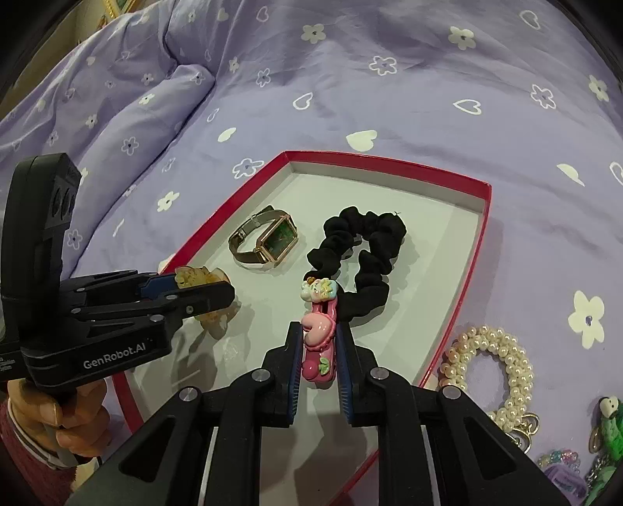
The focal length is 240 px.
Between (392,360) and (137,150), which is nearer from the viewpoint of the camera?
(392,360)

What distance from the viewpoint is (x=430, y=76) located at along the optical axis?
22.2cm

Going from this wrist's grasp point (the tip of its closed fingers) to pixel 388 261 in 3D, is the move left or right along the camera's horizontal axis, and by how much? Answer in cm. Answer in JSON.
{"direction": "right", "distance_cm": 4.1}

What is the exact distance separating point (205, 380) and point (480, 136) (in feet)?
1.064

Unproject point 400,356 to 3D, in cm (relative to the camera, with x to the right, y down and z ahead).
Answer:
(4.4, 4.8, 11.6)

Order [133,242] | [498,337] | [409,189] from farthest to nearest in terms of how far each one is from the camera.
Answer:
[133,242]
[409,189]
[498,337]

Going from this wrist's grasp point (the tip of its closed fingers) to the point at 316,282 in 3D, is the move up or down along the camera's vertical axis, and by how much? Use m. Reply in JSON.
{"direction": "up", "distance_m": 0.028}

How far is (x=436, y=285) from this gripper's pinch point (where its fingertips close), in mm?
76

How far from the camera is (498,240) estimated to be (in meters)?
0.133

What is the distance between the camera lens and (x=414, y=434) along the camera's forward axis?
0.050m

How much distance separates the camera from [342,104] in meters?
0.267

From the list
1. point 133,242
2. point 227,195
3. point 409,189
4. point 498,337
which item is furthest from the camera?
point 133,242

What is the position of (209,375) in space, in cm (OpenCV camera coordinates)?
(-7.4, 7.5, 14.2)

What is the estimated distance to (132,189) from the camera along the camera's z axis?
39.3 centimetres

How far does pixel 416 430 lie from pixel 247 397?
52 millimetres

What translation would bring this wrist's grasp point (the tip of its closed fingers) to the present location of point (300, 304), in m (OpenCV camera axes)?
(-0.012, -0.012, 0.026)

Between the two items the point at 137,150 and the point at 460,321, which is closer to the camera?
the point at 460,321

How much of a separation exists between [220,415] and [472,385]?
0.383ft

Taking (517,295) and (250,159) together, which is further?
(250,159)

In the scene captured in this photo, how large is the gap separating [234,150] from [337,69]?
202 millimetres

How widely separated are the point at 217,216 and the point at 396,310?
0.581 ft

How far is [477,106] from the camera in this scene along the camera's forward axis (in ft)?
0.608

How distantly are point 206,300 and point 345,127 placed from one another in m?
0.250

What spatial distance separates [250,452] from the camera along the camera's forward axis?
0.046 meters

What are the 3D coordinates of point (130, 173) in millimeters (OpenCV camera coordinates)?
(-424, -214, 393)

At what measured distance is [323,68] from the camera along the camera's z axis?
28.1 centimetres

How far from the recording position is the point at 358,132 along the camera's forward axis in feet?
0.817
